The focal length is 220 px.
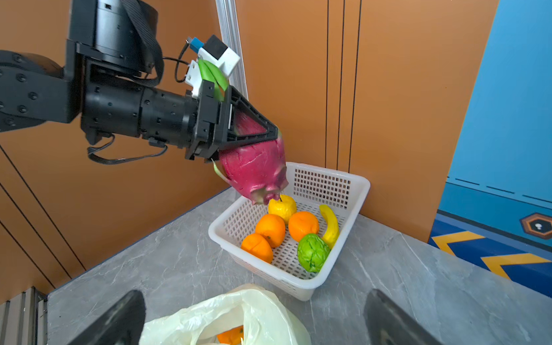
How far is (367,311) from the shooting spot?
99 mm

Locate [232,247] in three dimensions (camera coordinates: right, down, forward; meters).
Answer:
(-0.089, 0.138, 0.437)

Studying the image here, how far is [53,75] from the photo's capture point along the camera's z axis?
17.8cm

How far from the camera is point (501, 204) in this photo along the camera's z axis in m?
0.45

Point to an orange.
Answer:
(231, 335)

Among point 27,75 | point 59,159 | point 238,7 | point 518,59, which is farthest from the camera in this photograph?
point 238,7

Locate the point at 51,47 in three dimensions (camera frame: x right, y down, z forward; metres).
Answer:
(-0.487, -0.253, 0.437)

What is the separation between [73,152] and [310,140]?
0.64m

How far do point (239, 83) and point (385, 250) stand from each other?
64.3 centimetres

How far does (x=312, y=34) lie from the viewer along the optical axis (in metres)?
0.56

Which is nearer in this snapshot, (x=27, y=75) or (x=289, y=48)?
(x=27, y=75)

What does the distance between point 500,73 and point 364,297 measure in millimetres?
417

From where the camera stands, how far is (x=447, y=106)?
0.45m

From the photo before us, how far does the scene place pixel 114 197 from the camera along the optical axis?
59.3cm

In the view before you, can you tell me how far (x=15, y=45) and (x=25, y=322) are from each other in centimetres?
54.4

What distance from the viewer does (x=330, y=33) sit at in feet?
1.75

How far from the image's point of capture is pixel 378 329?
9.0 centimetres

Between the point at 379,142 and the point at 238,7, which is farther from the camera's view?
the point at 238,7
